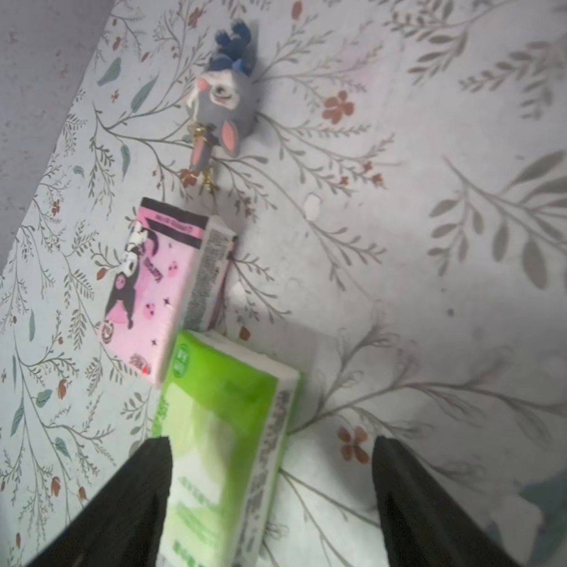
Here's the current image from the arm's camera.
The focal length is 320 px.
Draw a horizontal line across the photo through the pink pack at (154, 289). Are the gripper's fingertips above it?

no

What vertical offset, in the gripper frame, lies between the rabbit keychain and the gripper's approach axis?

up by 9.1 cm

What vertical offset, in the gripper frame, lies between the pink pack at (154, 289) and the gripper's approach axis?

up by 1.9 cm

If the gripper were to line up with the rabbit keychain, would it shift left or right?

left

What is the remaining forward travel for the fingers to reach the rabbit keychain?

9.9 cm

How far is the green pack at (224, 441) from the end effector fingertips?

2.1 cm

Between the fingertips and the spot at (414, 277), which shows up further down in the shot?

the fingertips

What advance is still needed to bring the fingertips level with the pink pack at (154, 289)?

6.2 cm

